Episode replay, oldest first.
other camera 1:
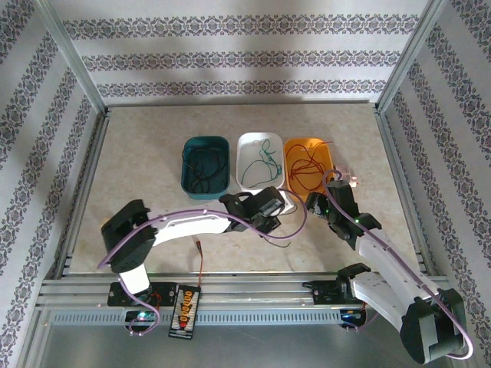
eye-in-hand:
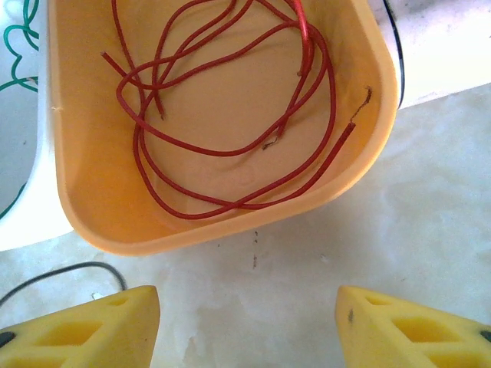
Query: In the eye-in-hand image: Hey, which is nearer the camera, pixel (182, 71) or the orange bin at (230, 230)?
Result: the orange bin at (230, 230)
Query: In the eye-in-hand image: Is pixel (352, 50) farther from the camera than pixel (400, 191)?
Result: no
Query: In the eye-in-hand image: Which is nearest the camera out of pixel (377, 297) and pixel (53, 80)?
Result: pixel (377, 297)
